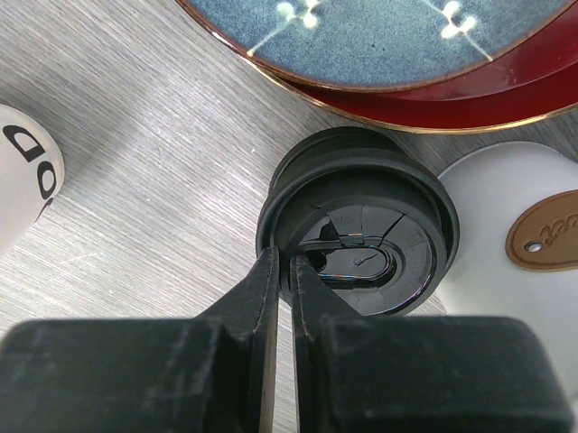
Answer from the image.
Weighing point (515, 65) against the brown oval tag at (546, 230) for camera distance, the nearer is the brown oval tag at (546, 230).
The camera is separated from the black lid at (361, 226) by 13.4 cm.
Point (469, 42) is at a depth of 14.8 cm.
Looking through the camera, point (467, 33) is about 14.8 cm away.
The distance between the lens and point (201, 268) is 23.7 cm.
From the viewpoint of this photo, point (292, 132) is 19.3 cm away.
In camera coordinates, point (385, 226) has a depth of 13.4 cm.
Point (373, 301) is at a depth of 15.1 cm.
